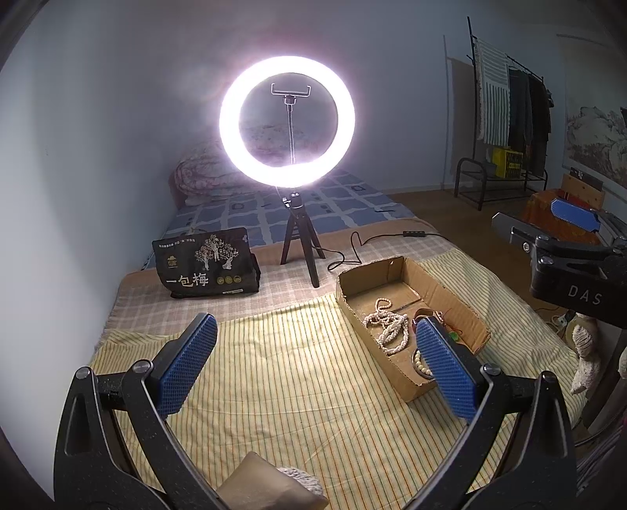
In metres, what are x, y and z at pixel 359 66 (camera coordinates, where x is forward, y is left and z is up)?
(1.421, -0.339, 1.355)

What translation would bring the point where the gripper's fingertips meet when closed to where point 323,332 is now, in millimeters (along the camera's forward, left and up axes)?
(284, -17, -118)

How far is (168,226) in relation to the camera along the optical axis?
3.182 ft

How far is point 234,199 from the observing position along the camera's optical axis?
1.159m

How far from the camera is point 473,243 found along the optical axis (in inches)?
49.49

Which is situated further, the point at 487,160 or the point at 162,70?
the point at 487,160

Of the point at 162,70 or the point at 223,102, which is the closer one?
the point at 223,102

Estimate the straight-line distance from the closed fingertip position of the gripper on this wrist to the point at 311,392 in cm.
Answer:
25.4

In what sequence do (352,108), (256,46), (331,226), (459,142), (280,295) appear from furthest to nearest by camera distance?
(459,142) > (256,46) > (331,226) > (280,295) > (352,108)

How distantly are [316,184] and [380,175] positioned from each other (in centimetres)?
87.9

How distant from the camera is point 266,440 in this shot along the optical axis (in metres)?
0.244

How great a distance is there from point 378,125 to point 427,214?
0.788 m

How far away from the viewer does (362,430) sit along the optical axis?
25.1 centimetres

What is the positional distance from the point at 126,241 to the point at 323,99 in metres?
0.703

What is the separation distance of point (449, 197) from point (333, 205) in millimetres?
1478

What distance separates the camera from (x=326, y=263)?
23.85 inches

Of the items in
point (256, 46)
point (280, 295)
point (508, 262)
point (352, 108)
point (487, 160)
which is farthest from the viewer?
point (487, 160)

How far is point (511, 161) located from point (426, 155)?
87.5 centimetres

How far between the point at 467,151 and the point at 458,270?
7.073ft

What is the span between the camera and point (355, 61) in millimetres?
1392

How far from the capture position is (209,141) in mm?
1085

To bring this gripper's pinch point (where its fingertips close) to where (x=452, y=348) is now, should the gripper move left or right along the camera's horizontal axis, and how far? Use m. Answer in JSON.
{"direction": "right", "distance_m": 0.056}

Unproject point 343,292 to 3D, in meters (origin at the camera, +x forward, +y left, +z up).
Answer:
(0.471, -0.058, -0.089)

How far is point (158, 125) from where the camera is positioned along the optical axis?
0.887m

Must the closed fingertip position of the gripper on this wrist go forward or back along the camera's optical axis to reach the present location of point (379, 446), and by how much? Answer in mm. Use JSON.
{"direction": "forward", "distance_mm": 96}

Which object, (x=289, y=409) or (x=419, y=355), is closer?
(x=289, y=409)

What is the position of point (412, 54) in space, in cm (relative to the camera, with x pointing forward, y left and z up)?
(141.2, -81.5, 160.9)
